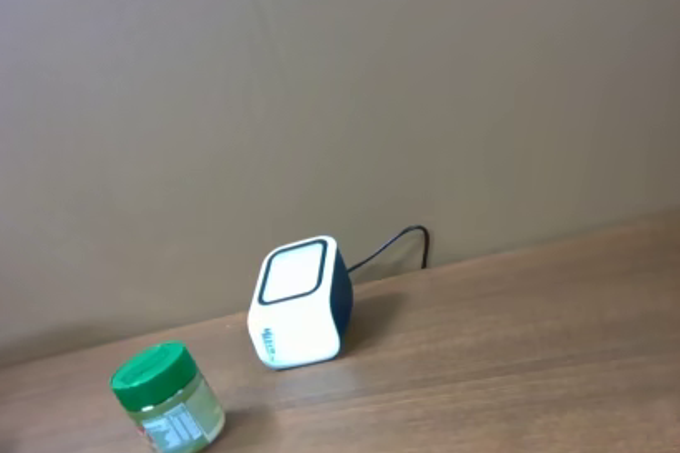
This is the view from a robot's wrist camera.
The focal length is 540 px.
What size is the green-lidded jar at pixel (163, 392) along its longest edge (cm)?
9.6 cm
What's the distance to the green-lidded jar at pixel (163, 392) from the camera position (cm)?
42.8 cm
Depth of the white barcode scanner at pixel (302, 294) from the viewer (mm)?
523 mm
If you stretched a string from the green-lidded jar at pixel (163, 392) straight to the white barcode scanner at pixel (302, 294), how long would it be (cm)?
15.4 cm
